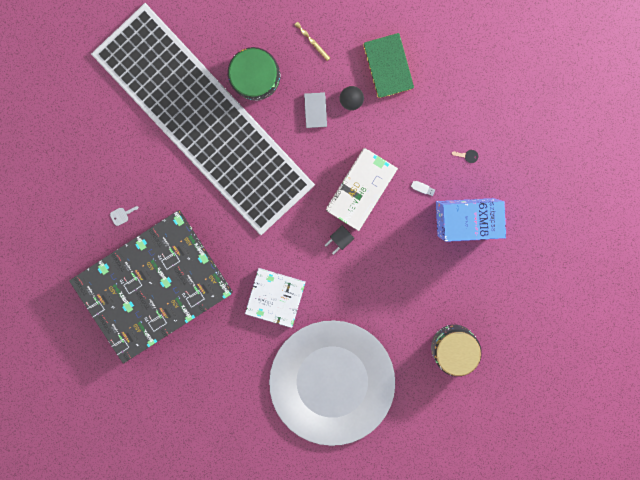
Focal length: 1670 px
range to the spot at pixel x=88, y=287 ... 2.90 meters
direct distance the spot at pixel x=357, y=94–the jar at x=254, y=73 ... 0.20 meters
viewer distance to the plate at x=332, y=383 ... 2.96 meters
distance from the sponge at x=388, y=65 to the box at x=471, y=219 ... 0.33 meters
